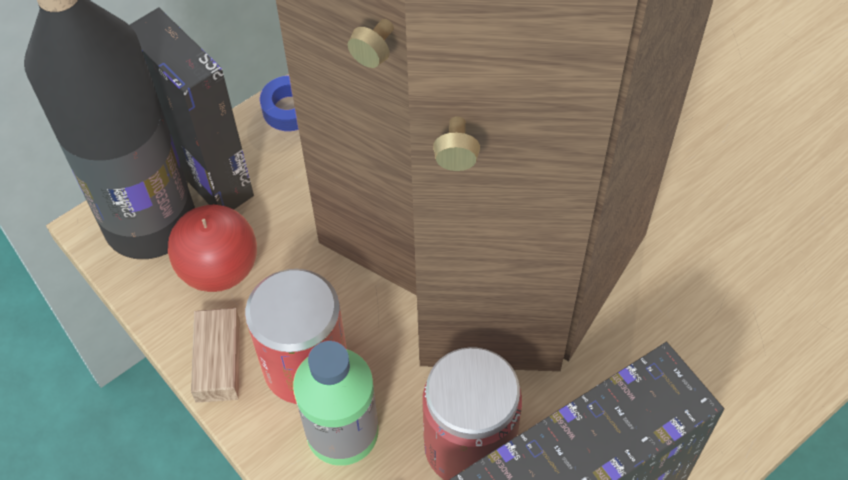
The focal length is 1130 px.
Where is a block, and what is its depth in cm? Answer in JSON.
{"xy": [215, 355], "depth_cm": 95.7}
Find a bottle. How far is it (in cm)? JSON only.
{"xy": [337, 404], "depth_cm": 84.3}
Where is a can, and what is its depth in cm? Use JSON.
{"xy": [291, 324], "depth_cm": 87.5}
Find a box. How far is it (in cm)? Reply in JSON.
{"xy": [195, 111], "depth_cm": 92.8}
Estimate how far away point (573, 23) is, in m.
0.603
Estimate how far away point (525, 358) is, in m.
0.950
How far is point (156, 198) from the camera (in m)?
0.972
